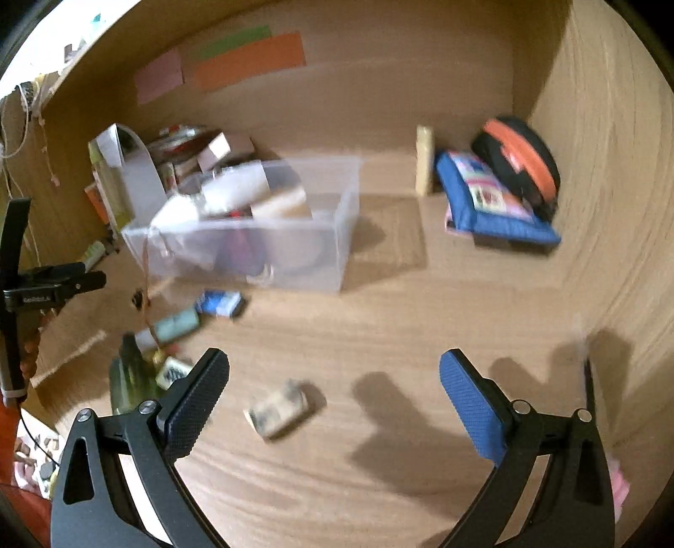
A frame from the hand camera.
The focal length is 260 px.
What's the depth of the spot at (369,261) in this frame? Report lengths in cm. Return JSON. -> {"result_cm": 25.5}
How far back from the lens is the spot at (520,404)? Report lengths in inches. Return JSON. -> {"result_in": 2.4}
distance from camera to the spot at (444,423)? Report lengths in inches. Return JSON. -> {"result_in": 5.2}
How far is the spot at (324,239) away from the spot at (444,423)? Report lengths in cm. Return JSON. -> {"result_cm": 14.9}
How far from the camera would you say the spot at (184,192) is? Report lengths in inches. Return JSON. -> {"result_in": 12.6}
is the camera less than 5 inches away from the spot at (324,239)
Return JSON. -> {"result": false}
